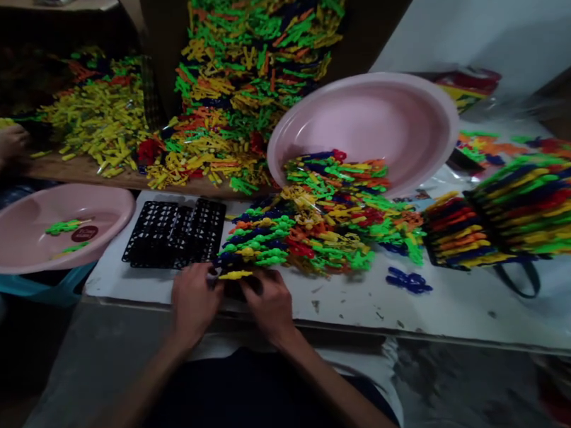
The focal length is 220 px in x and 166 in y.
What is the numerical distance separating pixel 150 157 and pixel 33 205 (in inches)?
13.77

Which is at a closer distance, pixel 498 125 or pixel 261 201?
pixel 261 201

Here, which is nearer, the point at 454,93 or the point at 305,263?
the point at 305,263

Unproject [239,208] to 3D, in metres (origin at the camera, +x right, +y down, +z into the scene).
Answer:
(-0.112, -0.019, 0.529)

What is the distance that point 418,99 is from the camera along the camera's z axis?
459 millimetres

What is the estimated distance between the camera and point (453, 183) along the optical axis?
758 millimetres

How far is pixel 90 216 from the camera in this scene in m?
0.52

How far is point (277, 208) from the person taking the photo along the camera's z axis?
1.661ft

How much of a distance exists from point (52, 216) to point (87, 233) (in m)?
0.14

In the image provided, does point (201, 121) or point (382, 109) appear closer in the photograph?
point (382, 109)

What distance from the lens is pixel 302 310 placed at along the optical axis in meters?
0.43

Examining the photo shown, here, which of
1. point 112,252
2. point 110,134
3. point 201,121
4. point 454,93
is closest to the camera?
point 112,252

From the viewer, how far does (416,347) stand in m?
0.99

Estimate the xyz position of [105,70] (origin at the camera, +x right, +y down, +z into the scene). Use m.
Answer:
(-0.604, -0.651, 0.607)

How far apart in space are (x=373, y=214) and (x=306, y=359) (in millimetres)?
369

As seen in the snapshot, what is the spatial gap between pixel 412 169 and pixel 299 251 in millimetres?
356

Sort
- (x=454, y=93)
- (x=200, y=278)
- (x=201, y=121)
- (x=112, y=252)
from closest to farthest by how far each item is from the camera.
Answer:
1. (x=200, y=278)
2. (x=112, y=252)
3. (x=201, y=121)
4. (x=454, y=93)

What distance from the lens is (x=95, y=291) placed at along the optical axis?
35.1cm

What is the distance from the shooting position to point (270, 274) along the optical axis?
38.7 centimetres

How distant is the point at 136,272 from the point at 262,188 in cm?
37.4

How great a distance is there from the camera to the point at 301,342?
13.96 inches

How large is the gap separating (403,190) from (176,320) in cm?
56.3

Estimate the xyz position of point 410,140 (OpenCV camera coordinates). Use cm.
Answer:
(26.9, -22.2, 56.7)
